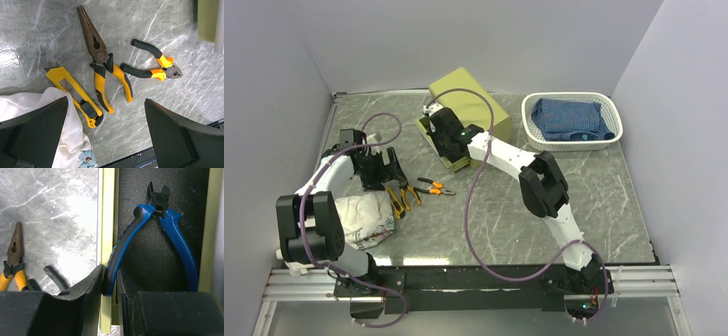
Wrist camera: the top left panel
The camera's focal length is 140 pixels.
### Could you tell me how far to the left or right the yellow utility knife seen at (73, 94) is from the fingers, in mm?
Left 47 millimeters.

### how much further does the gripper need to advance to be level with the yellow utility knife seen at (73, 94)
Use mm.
29 millimeters.

